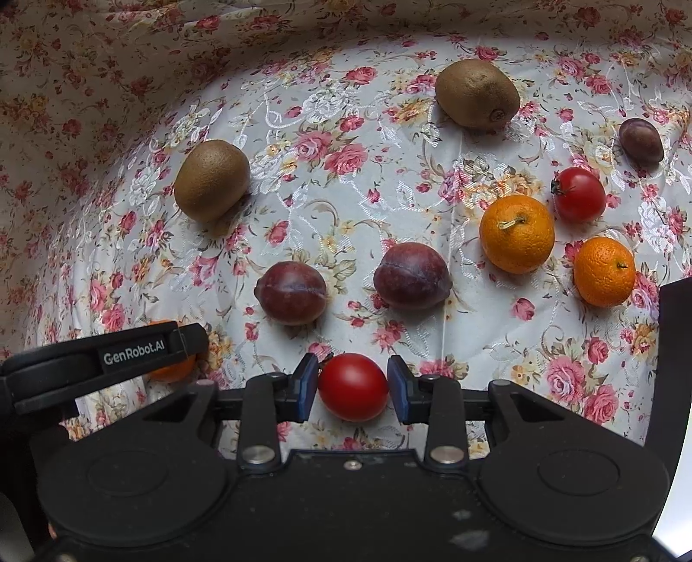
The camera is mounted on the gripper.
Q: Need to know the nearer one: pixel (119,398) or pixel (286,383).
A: pixel (286,383)
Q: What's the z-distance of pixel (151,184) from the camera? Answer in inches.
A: 9.8 inches
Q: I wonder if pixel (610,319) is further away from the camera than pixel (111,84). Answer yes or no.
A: no
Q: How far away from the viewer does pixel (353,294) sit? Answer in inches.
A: 7.4 inches
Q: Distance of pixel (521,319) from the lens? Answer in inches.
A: 6.5 inches
